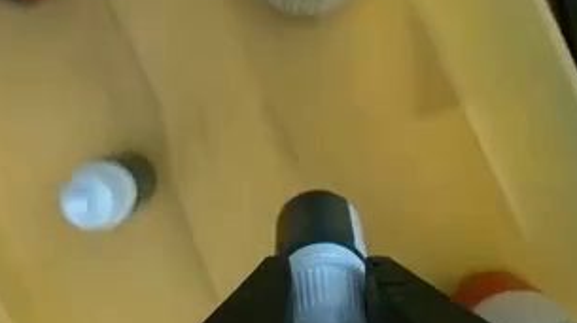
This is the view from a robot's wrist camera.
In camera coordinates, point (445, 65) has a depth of 19.8 cm.
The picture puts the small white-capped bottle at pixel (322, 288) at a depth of 10.5 cm.
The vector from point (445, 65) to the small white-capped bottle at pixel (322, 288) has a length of 11.5 cm.
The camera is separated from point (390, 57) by 19.8 cm.
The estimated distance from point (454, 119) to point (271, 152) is 6.0 cm.
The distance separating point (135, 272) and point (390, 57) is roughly 11.0 cm.
